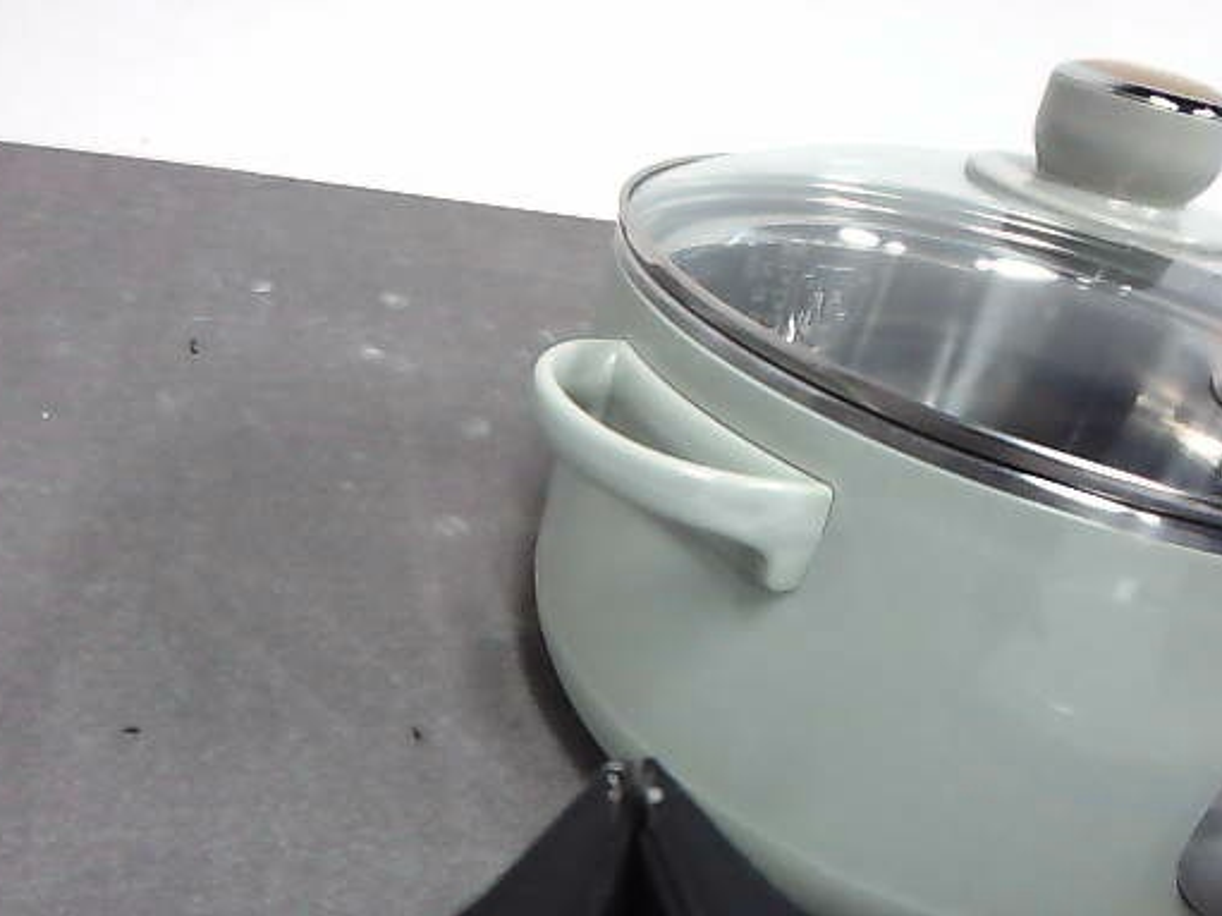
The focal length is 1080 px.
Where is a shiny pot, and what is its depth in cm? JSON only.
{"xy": [962, 524], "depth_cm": 20.3}
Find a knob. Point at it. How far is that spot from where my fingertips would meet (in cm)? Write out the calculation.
Where the fingertips would meet: at (631, 794), depth ≈ 13.3 cm
Knob: at (1132, 132), depth ≈ 25.3 cm
Ahead = object depth − fingertip depth = 25.3 − 13.3 = 12.0 cm
Right of the fingertips ≈ 11.6 cm
Down from the fingertips ≈ -13.0 cm
Distance = √(ahead² + right² + down²) = √(12.0² + 11.6² + (-13.0)²) = 21.2 cm
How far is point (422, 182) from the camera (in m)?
0.738
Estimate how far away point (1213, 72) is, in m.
0.833
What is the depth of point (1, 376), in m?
0.426
